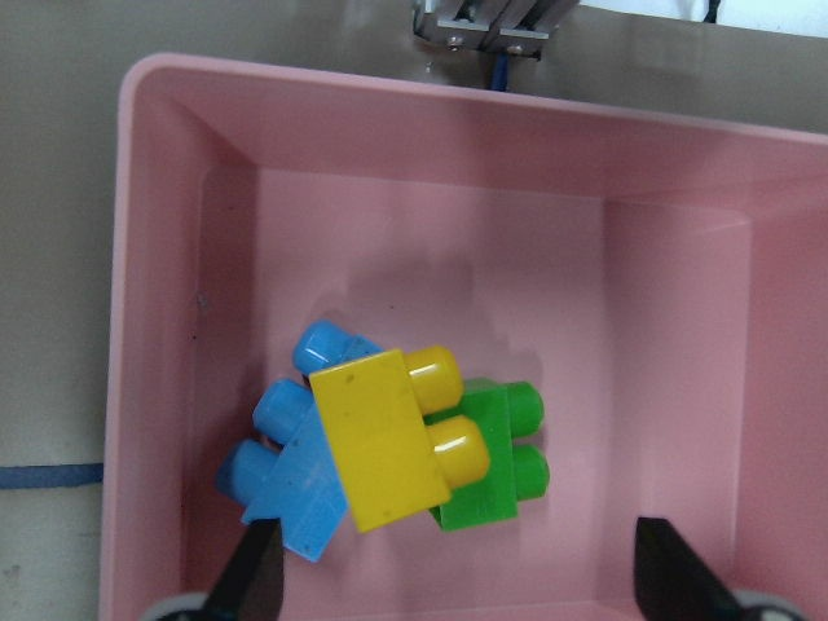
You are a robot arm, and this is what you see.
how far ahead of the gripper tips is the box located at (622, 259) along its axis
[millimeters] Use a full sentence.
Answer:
The along-axis distance from the fingertips to the box located at (622, 259) works out to 179 millimeters.
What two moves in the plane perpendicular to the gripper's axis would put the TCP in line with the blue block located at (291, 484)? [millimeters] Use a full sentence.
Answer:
The alignment correction needed for the blue block located at (291, 484) in the gripper's frame is 68 millimeters left and 29 millimeters down.
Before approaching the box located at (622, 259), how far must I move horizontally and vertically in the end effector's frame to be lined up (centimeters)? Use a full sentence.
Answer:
In the gripper's own frame, pointing the fingers straight at the box located at (622, 259) calls for a shift of 9.9 centimeters right and 6.7 centimeters up.
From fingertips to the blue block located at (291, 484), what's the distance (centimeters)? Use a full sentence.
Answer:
Measured at the fingertips, my distance to the blue block located at (291, 484) is 12.2 centimeters.
